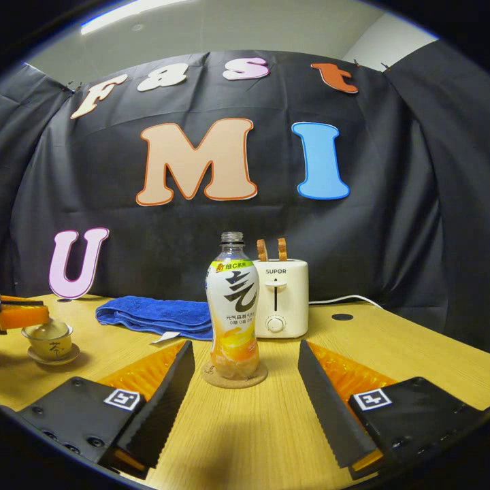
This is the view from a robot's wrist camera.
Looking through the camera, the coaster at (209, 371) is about 254 millimetres away.
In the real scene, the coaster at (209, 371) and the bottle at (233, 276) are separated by 165 millimetres, point to point.
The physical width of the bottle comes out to 52 millimetres.
